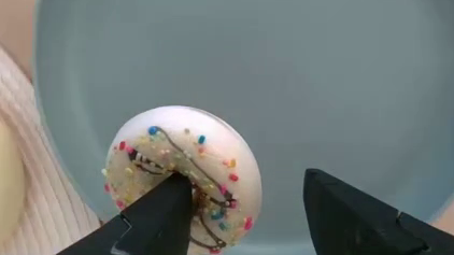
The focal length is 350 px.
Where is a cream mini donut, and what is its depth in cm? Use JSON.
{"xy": [192, 168], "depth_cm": 9.5}
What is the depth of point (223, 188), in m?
0.096
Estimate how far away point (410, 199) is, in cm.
13.9
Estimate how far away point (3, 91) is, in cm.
16.2
